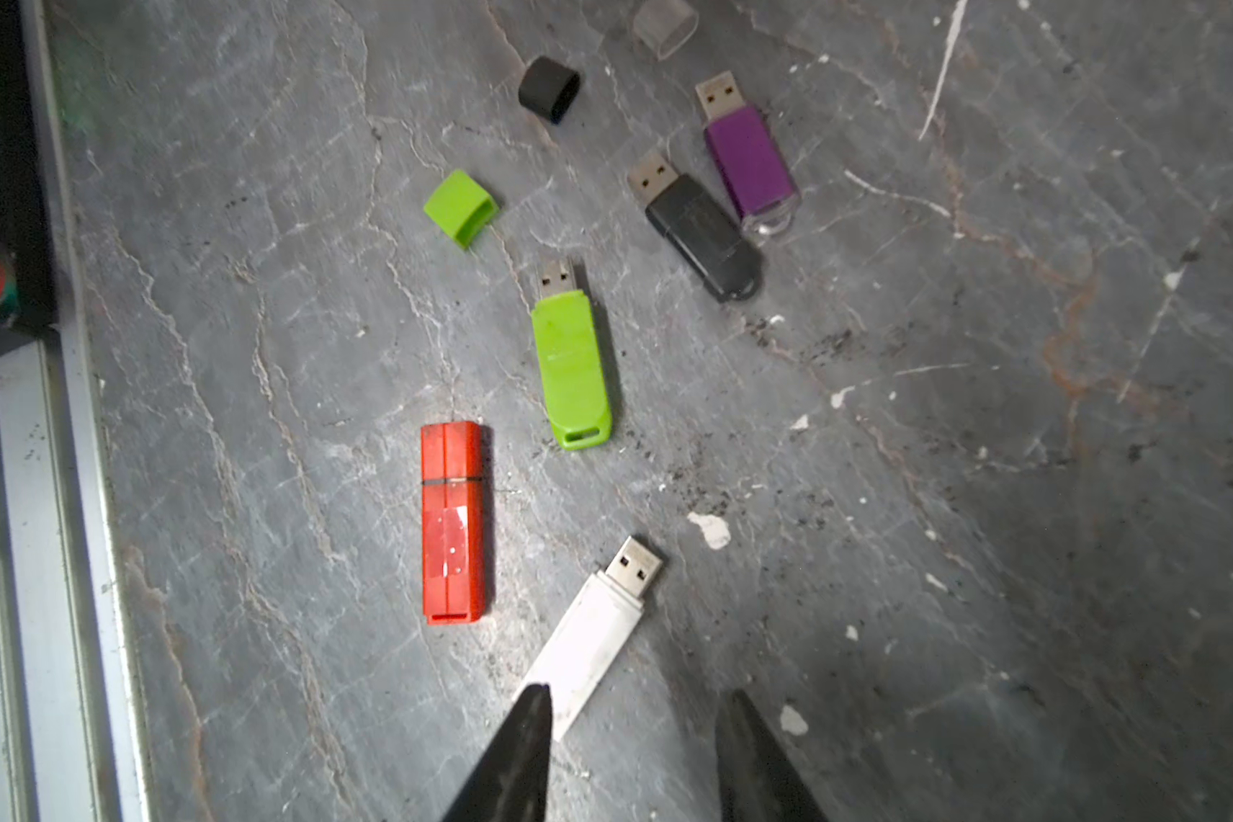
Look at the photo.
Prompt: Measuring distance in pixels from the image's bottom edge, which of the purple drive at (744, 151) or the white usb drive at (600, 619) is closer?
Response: the white usb drive

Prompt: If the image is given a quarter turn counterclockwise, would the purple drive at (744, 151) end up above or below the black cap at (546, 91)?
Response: above

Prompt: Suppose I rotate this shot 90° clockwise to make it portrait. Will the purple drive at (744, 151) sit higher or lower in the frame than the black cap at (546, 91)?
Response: lower

